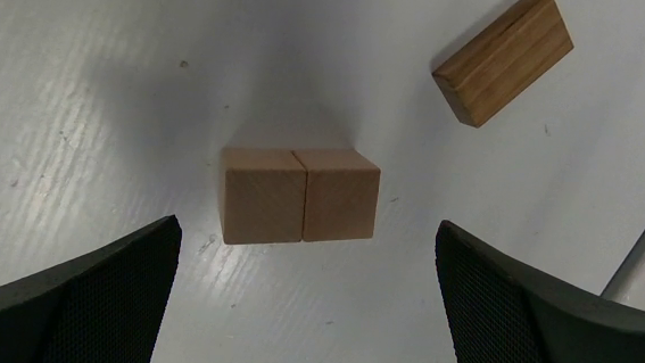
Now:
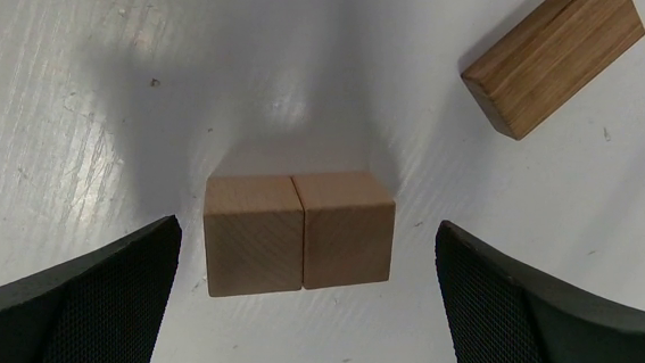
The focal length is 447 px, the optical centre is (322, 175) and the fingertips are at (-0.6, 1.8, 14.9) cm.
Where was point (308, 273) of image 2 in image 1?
[307, 226]
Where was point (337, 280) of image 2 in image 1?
[331, 234]
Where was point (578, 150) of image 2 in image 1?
[524, 141]
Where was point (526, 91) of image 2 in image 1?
[483, 87]
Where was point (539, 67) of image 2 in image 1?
[493, 69]
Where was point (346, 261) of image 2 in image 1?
[339, 217]
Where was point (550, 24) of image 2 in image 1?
[502, 34]
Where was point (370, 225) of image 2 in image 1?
[359, 187]
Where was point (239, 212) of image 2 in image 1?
[254, 169]
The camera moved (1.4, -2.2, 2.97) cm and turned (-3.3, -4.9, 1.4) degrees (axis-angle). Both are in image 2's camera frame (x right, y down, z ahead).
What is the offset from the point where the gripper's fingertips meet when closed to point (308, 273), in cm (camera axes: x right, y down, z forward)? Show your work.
In image 1: (307, 226)
Lens distortion: small
With the camera's turn undone = (307, 226) rotated by (3.3, 4.9, -1.4) degrees = (346, 200)
Shift in y = 200 − 273 = -73 px
Pixels from centre = 200 − 175 = 25 px
Depth = (focal length × move down − pixels from centre × move ahead) / shift = (447 × (-2.2) − 25 × 2.97) / (-73) = (-983.4 − 74.25) / (-73) = -1057.65 / (-73) = 14.5 cm
Right of the camera = (x − centre x) × depth / focal length = (308 − 322) × 14.5 / 447 = -0.5 cm
Down from the camera = (y − centre y) × depth / focal length = (273 − 175) × 14.5 / 447 = 3.2 cm
From the fingertips = (right, down, depth) − fingertips = (-0.5, 3.2, 14.5) − (-0.6, 1.8, 14.9) = (0.1, 1.4, -0.4) cm
Between the fingers? yes
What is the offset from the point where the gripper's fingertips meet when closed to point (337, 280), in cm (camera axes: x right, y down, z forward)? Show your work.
In image 1: (331, 234)
Lens distortion: small
With the camera's turn undone = (331, 234) rotated by (3.3, 4.9, -1.4) degrees = (370, 208)
Shift in y = 208 − 280 = -72 px
Pixels from centre = 208 − 175 = 33 px
Depth = (focal length × move down − pixels from centre × move ahead) / shift = (447 × (-2.2) − 33 × 2.97) / (-72) = (-983.4 − 98.01) / (-72) = -1081.41 / (-72) = 15.0 cm
Right of the camera = (x − centre x) × depth / focal length = (337 − 322) × 15.0 / 447 = 0.5 cm
Down from the camera = (y − centre y) × depth / focal length = (280 − 175) × 15.0 / 447 = 3.5 cm
From the fingertips = (right, down, depth) − fingertips = (0.5, 3.5, 15.0) − (-0.6, 1.8, 14.9) = (1.1, 1.7, 0.1) cm
Between the fingers? maybe
